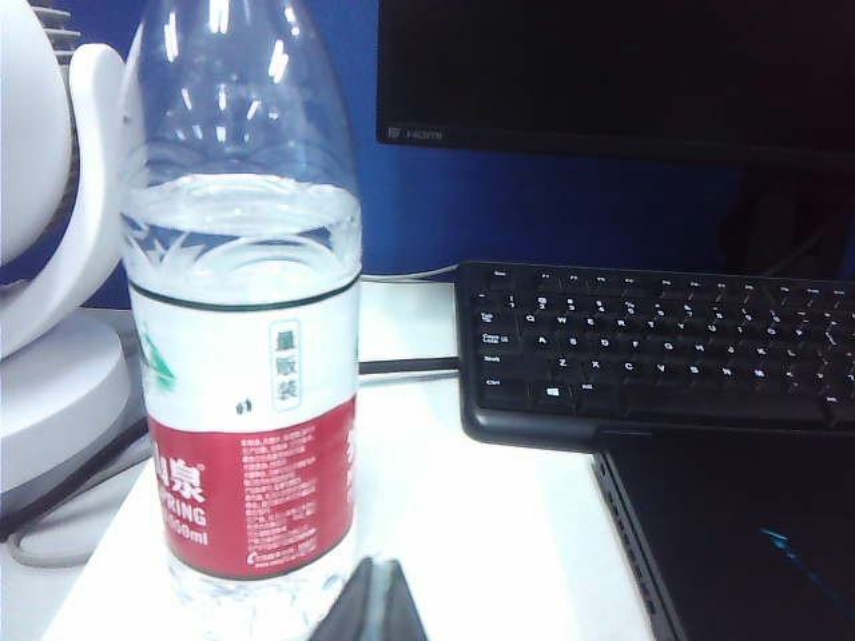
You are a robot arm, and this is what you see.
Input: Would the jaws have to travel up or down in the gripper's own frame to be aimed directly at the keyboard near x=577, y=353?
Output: Down.
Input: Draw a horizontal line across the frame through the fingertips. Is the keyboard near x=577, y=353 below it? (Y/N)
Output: N.
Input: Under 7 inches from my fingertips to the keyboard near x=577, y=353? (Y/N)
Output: N.
